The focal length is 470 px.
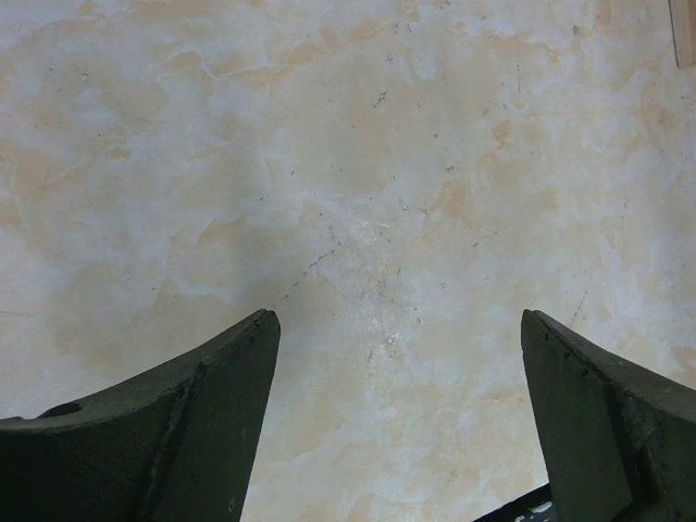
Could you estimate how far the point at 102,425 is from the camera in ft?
0.22

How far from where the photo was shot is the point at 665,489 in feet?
0.21

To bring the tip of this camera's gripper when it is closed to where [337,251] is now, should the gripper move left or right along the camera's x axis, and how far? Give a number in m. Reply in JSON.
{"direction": "left", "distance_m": 0.020}

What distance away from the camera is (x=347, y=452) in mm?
228

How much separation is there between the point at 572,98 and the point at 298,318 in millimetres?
203

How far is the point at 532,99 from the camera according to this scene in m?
0.26

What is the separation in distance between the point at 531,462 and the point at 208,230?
8.69 inches

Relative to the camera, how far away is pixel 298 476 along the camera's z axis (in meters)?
0.22

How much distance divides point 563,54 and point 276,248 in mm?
201

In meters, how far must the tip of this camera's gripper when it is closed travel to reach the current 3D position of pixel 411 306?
0.09

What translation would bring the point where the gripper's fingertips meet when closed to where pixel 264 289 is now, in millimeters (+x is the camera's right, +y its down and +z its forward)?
(-52, -7, 64)

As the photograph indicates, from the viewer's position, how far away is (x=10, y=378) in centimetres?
18.4

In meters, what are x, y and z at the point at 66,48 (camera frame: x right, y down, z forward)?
(-0.104, -0.079, 0.185)

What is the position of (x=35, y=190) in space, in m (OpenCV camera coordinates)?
(-0.114, -0.026, 0.184)

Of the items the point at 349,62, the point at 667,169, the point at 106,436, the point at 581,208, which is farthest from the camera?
the point at 667,169

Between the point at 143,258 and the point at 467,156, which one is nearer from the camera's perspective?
the point at 143,258

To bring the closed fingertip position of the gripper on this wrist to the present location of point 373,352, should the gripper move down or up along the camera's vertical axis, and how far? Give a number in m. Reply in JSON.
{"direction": "down", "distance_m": 0.026}

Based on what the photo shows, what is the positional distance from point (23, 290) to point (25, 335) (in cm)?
1.6

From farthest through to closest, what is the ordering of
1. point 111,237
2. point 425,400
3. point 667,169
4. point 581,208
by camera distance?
1. point 667,169
2. point 581,208
3. point 425,400
4. point 111,237

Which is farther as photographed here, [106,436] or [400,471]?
[400,471]

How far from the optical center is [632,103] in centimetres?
28.2

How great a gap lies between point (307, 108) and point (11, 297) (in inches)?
5.36

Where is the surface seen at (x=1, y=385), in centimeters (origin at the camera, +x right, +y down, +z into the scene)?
(-12.5, 4.5, 18.3)

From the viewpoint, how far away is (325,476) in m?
0.23

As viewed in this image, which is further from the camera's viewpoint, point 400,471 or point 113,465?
point 400,471

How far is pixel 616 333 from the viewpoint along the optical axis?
0.28 m

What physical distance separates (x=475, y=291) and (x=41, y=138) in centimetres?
20.2
